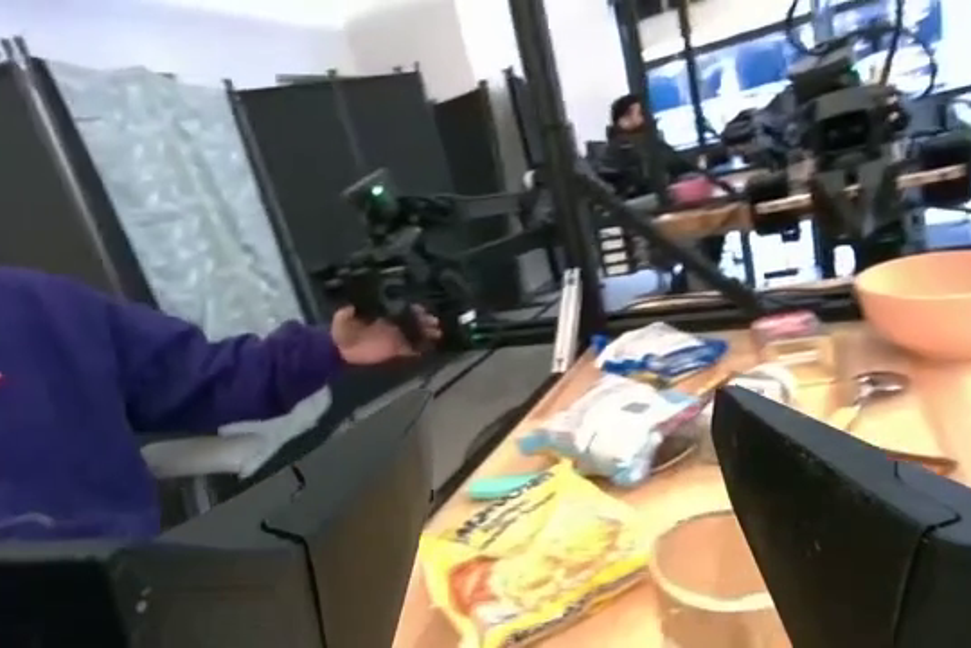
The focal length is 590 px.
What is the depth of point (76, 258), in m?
2.119
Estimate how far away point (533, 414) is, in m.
0.642
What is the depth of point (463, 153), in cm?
374.9
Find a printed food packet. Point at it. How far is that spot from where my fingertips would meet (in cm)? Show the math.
Where the fingertips would meet: pixel (589, 419), depth ≈ 10.9 cm
Printed food packet: pixel (543, 555), depth ≈ 34.5 cm
Forward = object depth − fingertip depth = 34.5 − 10.9 = 23.6 cm
Right of the fingertips ≈ -0.4 cm
Down from the fingertips ≈ 12.0 cm
Distance = √(forward² + right² + down²) = √(23.6² + (-0.4)² + 12.0²) = 26.5 cm
